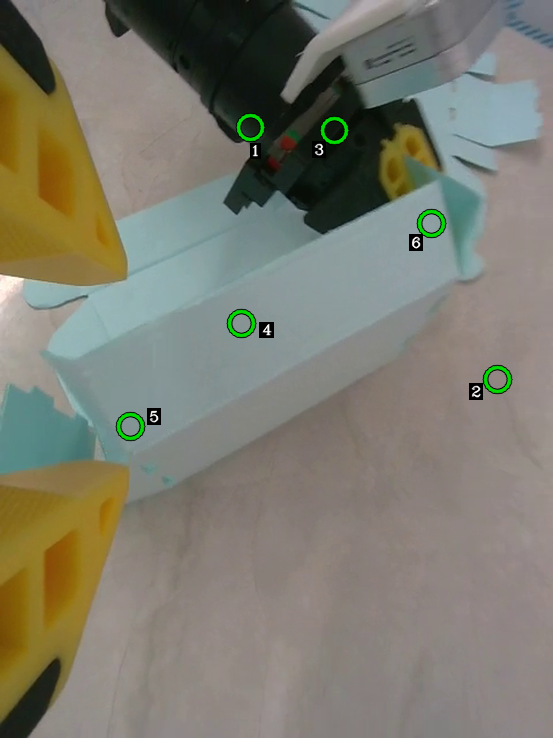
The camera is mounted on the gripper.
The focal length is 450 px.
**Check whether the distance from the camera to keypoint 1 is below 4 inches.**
No.

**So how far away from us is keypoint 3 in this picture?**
7.5 inches.

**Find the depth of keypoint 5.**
5.9 inches.

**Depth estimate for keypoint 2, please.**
13.7 inches.

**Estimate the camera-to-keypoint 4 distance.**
6.0 inches.

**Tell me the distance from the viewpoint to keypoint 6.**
6.8 inches.

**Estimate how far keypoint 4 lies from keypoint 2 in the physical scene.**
10.6 inches.

